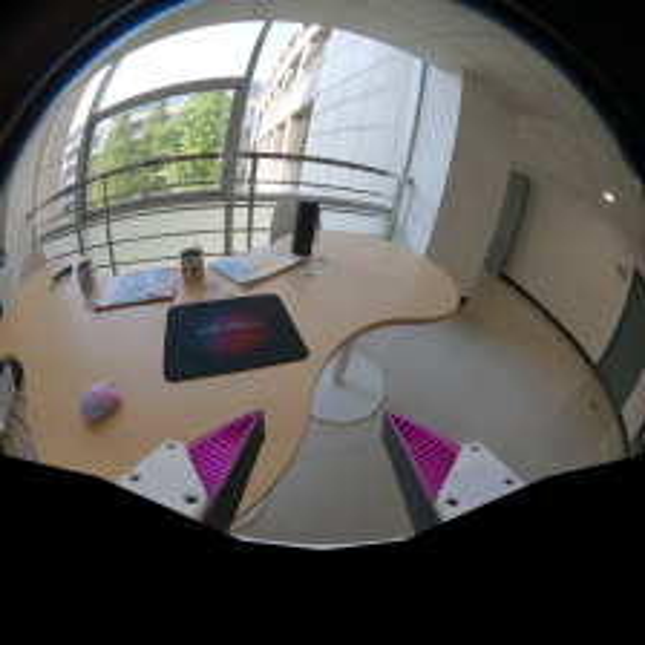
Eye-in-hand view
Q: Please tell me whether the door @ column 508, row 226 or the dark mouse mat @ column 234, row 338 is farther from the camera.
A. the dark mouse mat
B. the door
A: B
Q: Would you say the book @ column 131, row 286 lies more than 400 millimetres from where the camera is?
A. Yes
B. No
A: A
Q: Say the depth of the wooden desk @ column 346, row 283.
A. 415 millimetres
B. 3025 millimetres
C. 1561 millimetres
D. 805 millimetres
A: D
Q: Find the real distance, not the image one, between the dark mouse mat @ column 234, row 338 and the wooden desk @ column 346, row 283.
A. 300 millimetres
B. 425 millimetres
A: B
